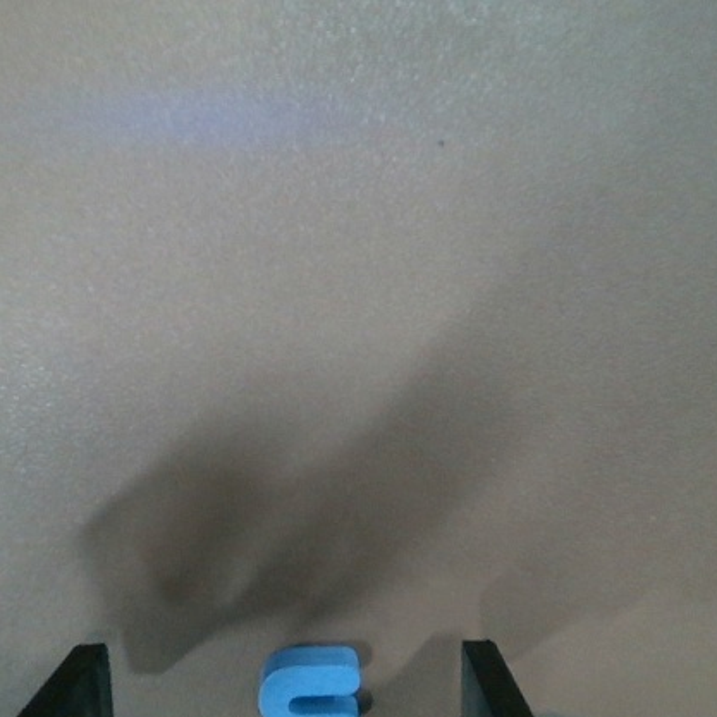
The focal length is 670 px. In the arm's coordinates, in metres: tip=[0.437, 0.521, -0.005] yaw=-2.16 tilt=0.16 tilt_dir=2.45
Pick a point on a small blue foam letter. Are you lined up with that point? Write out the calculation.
Small blue foam letter: pixel (310, 683)
Spot straight below the gripper: (286, 657)
Gap right in the image ~ 0.006 m
Gap up in the image ~ -0.001 m
Image right, in the arm's axes = (cos(yaw), sin(yaw)) = (cos(-2.16), sin(-2.16)) = (-0.556, -0.831)
Image up, in the arm's axes = (-sin(yaw), cos(yaw)) = (0.831, -0.556)
Move = gap right * image right + gap up * image up = 0.006 * (-0.556, -0.831) + (-0.001) * (0.831, -0.556) = (-0.004, -0.004) m
Goal = tip + move = (0.437, 0.521) + (-0.004, -0.004) = (0.433, 0.517) m
Length of the move = sqrt((-0.004)**2 + (-0.004)**2) = 0.006 m
Lined up (within 0.02 m)? 0.006 < 0.02, so yes
